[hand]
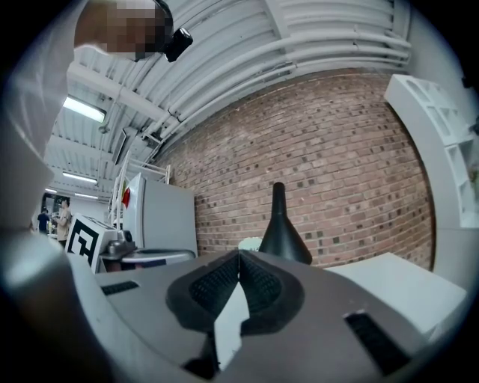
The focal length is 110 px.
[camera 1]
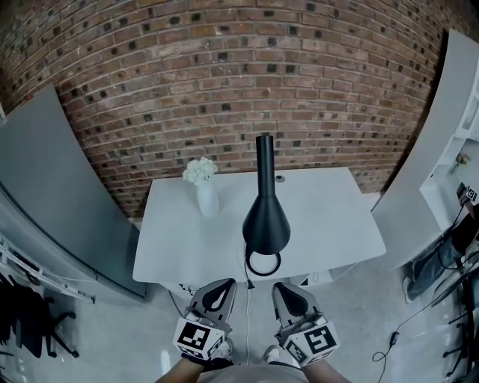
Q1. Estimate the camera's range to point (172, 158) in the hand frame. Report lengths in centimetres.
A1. 158.2

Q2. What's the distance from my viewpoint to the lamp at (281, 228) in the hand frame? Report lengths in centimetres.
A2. 26.4

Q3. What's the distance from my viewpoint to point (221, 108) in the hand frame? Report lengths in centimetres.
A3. 125.7

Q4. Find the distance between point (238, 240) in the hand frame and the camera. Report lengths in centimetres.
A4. 86.3

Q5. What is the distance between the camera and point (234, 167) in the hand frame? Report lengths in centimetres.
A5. 99.9

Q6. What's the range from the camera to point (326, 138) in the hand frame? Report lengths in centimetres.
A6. 67.5

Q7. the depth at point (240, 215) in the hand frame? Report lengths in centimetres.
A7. 89.2

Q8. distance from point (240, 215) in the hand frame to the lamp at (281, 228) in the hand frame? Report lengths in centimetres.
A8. 64.4

